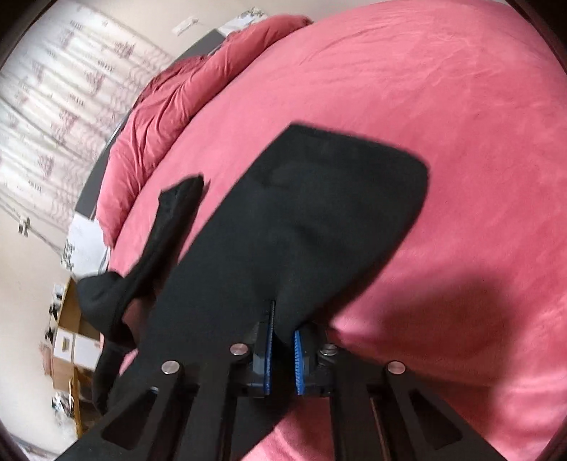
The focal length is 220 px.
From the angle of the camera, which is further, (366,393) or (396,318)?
(396,318)

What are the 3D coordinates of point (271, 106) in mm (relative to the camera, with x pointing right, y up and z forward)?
(-17, 184, 293)

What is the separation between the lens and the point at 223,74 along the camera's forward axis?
0.810 m

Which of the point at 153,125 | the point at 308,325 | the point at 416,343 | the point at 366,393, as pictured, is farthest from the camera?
the point at 153,125

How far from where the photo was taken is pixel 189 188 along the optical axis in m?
0.265

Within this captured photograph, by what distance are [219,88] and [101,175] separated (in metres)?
1.171

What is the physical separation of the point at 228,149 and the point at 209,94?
0.775 meters

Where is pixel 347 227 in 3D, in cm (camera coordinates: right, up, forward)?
(3.4, 0.2, 11.3)

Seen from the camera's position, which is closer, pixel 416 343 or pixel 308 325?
pixel 416 343

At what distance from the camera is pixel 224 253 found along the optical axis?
15.6cm

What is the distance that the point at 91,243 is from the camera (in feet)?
4.356

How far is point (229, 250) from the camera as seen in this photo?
6.08 inches

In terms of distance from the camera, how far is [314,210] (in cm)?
12.9

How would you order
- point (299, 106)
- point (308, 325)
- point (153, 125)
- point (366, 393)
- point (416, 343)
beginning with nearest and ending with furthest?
point (366, 393), point (416, 343), point (308, 325), point (299, 106), point (153, 125)

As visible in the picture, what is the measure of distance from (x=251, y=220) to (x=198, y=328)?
8.8 cm

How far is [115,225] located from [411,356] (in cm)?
114.2

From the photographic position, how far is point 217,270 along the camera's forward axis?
0.153 meters

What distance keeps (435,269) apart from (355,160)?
0.082m

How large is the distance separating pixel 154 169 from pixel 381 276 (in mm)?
1037

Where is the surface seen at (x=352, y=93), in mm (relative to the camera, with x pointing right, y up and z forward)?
(70, 142, 188)

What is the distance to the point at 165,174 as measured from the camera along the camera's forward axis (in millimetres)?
570

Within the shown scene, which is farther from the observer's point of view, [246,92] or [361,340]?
[246,92]

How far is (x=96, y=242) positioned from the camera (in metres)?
1.357
